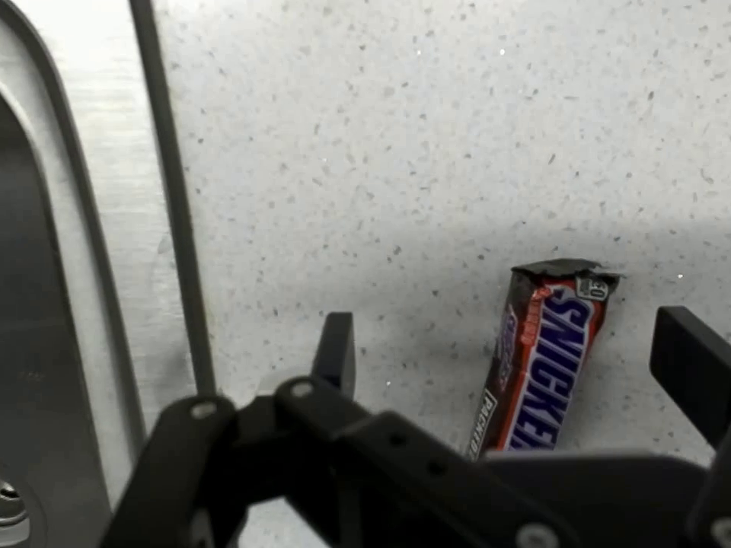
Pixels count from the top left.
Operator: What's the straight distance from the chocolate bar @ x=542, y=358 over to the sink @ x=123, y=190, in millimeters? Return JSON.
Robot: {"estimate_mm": 156}
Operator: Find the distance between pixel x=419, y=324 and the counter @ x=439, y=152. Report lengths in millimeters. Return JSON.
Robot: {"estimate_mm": 65}
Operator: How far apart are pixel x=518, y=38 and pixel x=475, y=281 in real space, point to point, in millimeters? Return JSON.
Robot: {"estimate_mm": 86}
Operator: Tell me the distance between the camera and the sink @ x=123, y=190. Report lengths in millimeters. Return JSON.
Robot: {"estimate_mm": 199}
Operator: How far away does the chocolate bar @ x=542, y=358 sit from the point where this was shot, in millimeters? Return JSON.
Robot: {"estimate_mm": 187}
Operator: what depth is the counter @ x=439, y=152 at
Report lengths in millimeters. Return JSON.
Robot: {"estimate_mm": 195}
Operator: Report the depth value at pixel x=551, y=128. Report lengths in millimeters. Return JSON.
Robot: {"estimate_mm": 192}
